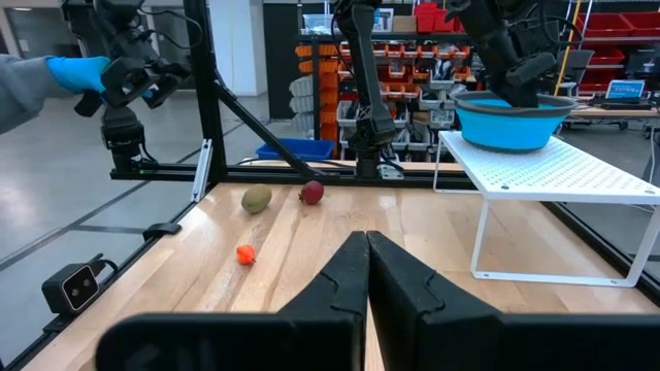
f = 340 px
The camera sees the spot at pixel (634, 236) at a depth of 7.1 ft.
The estimated distance from the spot at pixel (188, 110) to the spot at pixel (606, 146) is 17.7 ft.
The camera is separated from the spot at pixel (401, 15) by 7.6 ft.
The spot at pixel (188, 110) appears at a camera distance of 16.3 ft.
Relative to the camera, the spot at pixel (297, 37) sits at a depth of 8.7 ft.
